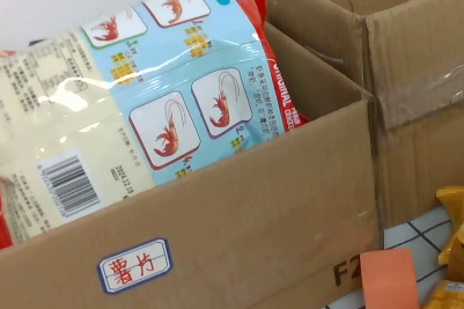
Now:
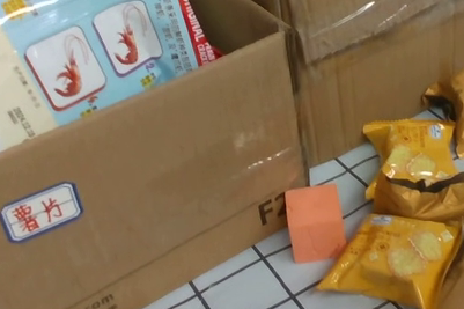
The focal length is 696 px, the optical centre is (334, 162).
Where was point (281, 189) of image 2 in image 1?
[356, 251]
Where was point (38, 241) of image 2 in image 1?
[130, 293]
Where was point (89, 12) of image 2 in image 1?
[189, 78]
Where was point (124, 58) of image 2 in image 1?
[217, 121]
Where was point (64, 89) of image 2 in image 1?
[162, 149]
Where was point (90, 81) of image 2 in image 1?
[186, 142]
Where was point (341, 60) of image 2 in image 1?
[419, 127]
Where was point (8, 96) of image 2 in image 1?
[112, 155]
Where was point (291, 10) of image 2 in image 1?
[373, 80]
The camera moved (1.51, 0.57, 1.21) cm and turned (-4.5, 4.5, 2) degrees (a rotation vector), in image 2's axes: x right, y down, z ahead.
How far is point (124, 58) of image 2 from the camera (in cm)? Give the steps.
Match in image 1: (217, 121)
Lens distortion: small
With the camera's turn undone = (217, 121) rotated by (4.5, -4.5, -2) degrees = (156, 70)
Parallax in x = 156 - 124 = 32 px
Pixels from centre = 156 - 334 = -178 px
Depth = (focal length * move right - pixels from centre * move ahead) / parallax = (696 * 1.51 - (-178) * 1.21) / 32 = (1050.96 - (-215.38)) / 32 = 1266.34 / 32 = 39.6 cm
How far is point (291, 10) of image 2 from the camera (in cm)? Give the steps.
Match in image 1: (373, 80)
Lens distortion: small
With the camera's turn undone = (373, 80) rotated by (4.5, -4.5, -2) degrees = (315, 24)
Parallax in x = 315 - 291 = 24 px
Pixels from centre = 315 - 334 = -19 px
Depth = (focal length * move right - pixels from centre * move ahead) / parallax = (696 * 1.51 - (-19) * 1.21) / 24 = (1050.96 - (-22.99)) / 24 = 1073.95 / 24 = 44.7 cm
